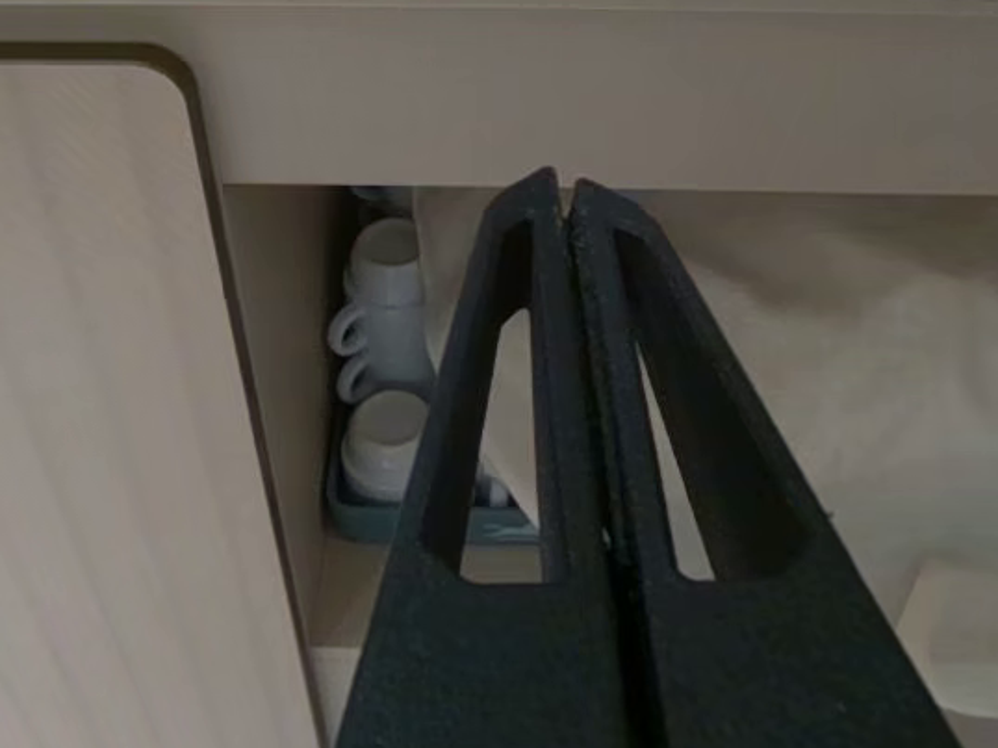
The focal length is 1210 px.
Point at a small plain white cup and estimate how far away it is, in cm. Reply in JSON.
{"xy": [390, 418], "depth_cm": 81.1}
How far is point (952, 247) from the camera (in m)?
0.728
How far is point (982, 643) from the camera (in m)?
0.764
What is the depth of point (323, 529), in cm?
83.8
